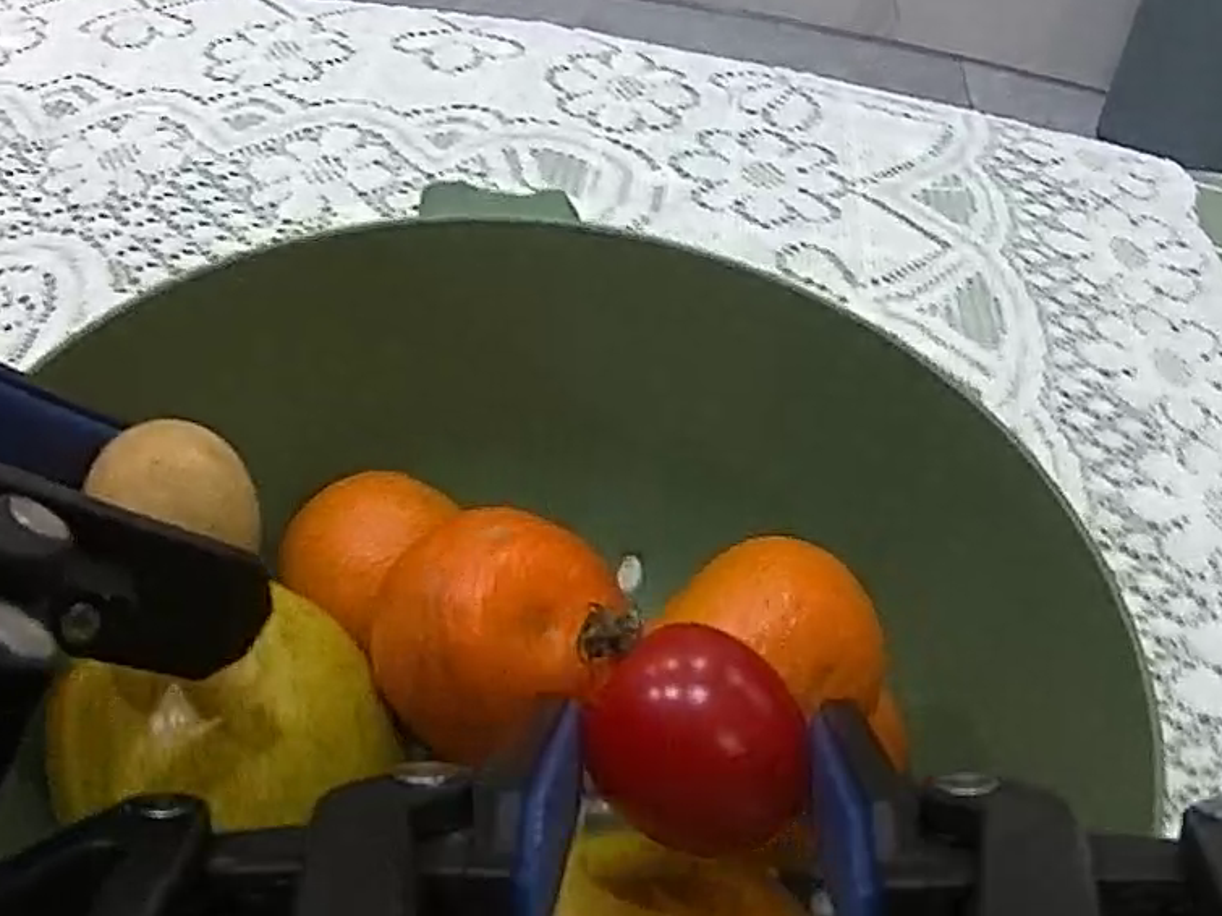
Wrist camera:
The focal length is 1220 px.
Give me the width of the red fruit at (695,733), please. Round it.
3cm.
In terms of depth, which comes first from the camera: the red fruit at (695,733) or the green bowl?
The red fruit.
